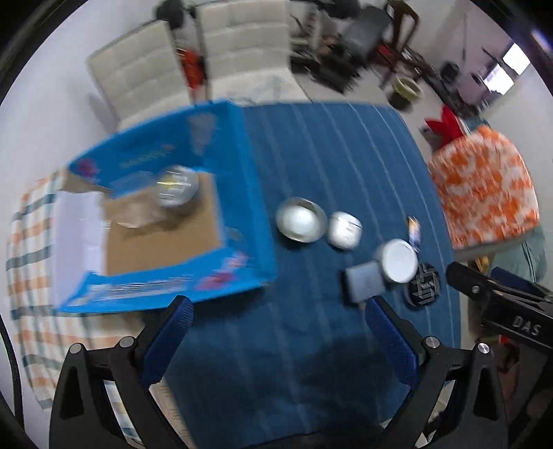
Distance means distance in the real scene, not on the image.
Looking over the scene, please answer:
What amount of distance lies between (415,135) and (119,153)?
1808 mm

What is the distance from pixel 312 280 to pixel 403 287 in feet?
0.542

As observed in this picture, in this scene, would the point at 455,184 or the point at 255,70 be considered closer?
the point at 455,184

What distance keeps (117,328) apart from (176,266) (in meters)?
0.174

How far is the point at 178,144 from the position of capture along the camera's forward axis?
0.913ft

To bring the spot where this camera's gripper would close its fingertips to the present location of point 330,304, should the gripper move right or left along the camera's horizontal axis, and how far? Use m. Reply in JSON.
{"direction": "right", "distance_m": 0.078}

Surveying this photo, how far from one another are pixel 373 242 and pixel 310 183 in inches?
5.57

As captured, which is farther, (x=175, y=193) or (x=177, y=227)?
(x=177, y=227)

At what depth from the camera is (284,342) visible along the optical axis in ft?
0.930

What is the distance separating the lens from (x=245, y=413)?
251 millimetres

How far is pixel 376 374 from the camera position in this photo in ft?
0.904

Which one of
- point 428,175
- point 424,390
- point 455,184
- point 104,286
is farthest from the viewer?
point 455,184

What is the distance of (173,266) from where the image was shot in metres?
0.289

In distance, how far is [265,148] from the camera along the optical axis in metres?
0.349

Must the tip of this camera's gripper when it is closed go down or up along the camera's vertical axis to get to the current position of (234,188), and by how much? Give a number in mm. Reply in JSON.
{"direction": "up", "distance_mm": 92}

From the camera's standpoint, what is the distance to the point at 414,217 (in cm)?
33.6

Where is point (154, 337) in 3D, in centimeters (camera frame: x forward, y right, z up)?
(7.1, -5.2, -4.2)

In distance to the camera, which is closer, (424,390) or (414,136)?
(424,390)

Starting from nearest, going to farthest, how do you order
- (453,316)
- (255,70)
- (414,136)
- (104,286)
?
1. (104,286)
2. (453,316)
3. (255,70)
4. (414,136)

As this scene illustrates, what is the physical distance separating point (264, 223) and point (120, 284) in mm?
243

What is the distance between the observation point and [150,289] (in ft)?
0.741

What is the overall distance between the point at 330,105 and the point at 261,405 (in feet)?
1.895

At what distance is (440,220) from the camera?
0.344 m

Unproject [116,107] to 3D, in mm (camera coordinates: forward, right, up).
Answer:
(642, -763, 605)

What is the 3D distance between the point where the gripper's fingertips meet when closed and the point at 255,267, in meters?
0.086

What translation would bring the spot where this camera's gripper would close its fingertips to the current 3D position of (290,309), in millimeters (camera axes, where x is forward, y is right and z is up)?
(164, 17, -70)

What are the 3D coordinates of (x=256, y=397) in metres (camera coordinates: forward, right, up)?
(0.260, -0.034, -0.249)
